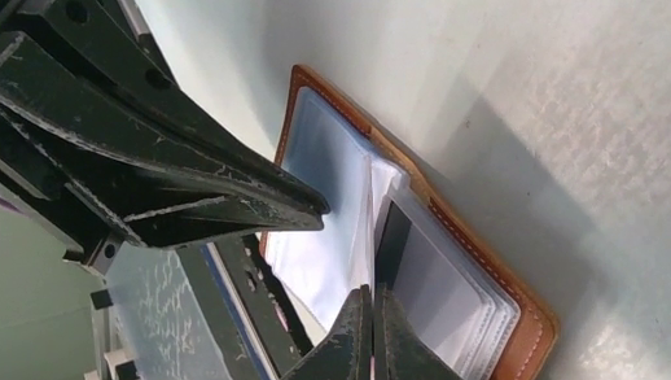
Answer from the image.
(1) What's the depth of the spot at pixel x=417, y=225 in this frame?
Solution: around 174 mm
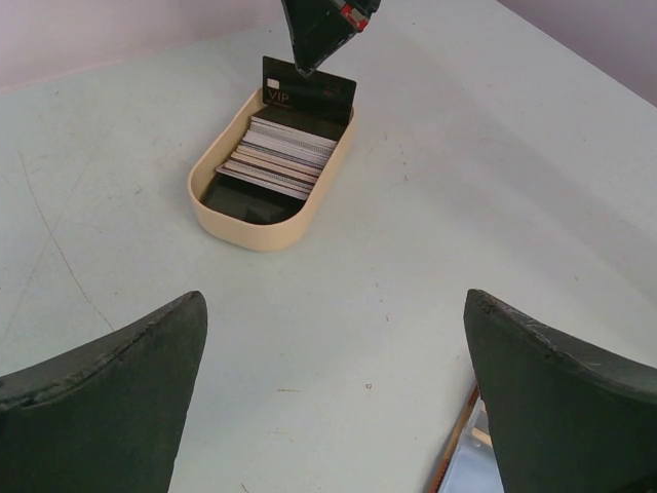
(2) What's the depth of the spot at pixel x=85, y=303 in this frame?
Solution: around 339 mm
